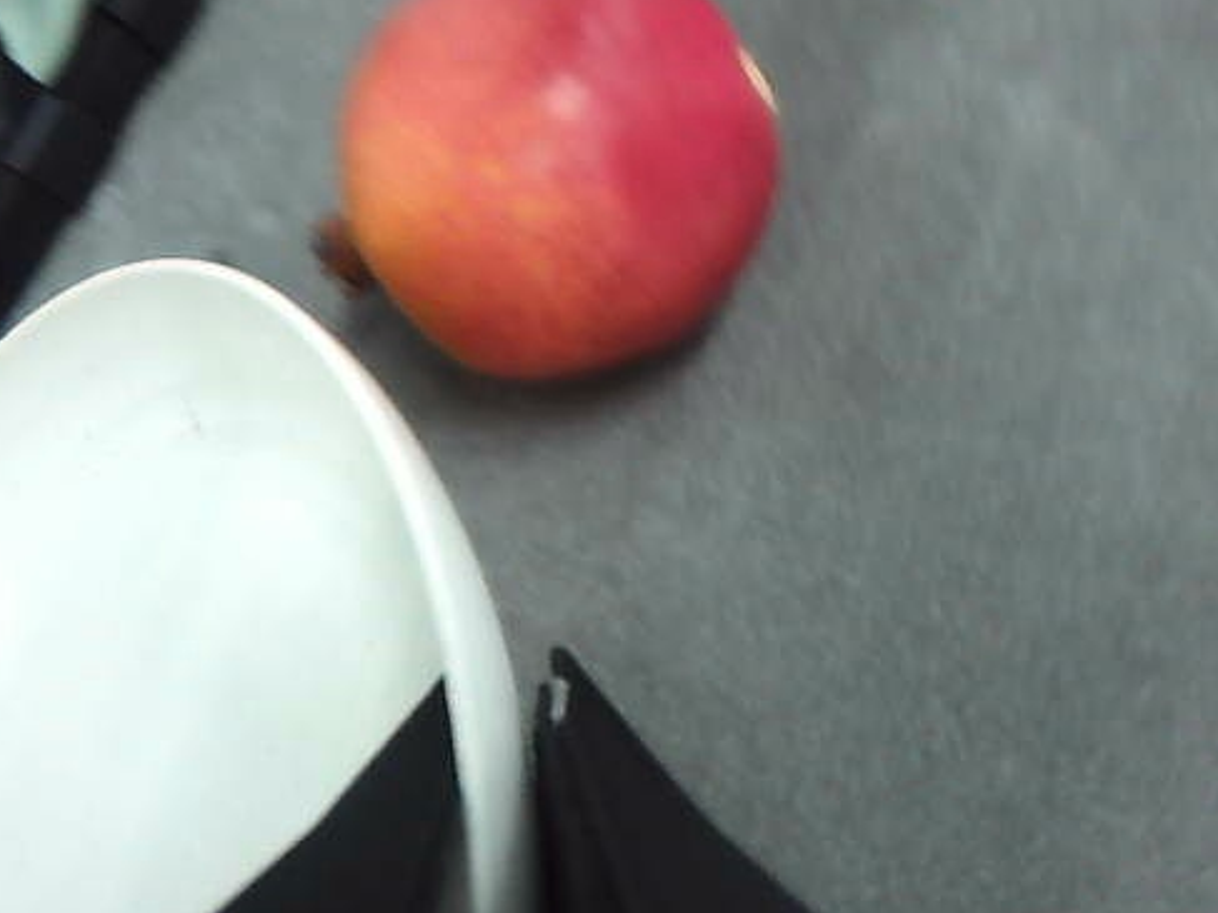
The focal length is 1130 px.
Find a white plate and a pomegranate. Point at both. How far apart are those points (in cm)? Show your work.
White plate: at (156, 671), depth ≈ 19.9 cm
Pomegranate: at (561, 156), depth ≈ 17.7 cm
Difference in the image plane ≈ 11.0 cm
Depth difference = 19.9 - 17.7 = 2.2 cm
Distance = √(difference in the image plane² + depth difference²) = √(11.0² + 2.2²) = 11.2 cm
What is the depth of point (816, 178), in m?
0.236
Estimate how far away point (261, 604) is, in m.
0.184
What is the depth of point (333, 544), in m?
0.173
